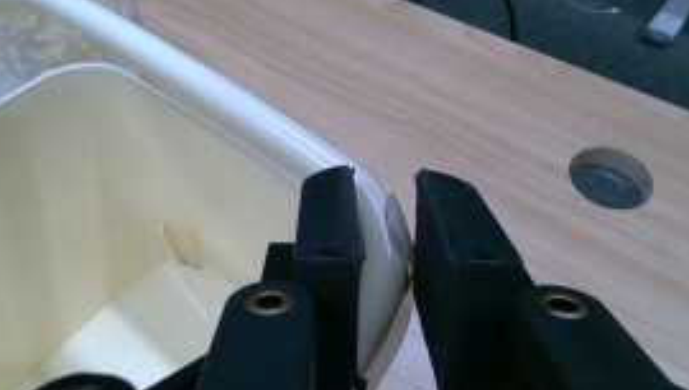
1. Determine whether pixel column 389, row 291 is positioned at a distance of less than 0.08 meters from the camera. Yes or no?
No
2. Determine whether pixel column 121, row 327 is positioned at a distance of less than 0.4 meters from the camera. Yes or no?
Yes
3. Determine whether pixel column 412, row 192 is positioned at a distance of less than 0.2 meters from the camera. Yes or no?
No
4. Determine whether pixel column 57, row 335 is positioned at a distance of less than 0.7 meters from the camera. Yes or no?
Yes
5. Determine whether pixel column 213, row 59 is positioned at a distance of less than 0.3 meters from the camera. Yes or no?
No
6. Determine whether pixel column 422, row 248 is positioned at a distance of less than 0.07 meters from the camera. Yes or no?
No
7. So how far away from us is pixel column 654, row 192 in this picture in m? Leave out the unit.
0.340
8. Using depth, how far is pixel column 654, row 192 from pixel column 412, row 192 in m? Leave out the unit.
0.147
